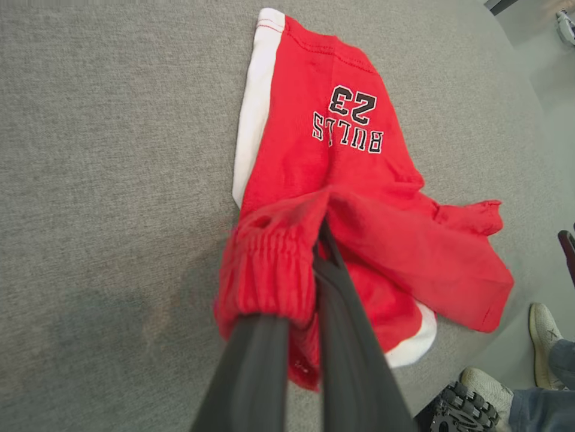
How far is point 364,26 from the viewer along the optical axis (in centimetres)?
27.6

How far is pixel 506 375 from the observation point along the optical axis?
2.471 ft

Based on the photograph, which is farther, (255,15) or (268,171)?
(255,15)

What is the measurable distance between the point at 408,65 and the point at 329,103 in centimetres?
14.2

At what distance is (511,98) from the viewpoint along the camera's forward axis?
402 millimetres

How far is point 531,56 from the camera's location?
4.942 ft

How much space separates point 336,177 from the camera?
191mm

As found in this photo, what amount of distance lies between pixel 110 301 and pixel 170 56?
0.481ft

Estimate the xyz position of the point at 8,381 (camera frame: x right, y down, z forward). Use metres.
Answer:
(-0.119, 0.071, 0.121)

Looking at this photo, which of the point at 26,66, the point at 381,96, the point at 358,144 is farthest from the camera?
the point at 381,96

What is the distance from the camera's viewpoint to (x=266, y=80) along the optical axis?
0.193 metres

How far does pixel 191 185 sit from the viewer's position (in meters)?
0.168

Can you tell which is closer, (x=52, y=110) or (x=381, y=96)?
(x=52, y=110)

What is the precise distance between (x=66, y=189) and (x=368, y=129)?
186 millimetres

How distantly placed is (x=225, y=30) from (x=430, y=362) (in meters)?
0.308

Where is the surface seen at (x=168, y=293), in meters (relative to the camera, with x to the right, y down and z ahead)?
(-0.062, 0.041, 0.154)

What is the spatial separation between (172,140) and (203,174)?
0.026 metres

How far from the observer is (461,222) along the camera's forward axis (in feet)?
0.804

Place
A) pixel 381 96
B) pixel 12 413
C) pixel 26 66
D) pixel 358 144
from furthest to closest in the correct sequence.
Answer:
pixel 381 96 → pixel 358 144 → pixel 26 66 → pixel 12 413

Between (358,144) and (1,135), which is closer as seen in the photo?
(1,135)

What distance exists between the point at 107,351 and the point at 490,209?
12.32 inches

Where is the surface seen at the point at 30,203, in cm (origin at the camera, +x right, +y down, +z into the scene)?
(-12.0, -0.6, 13.5)

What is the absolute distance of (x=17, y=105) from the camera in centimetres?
13.9
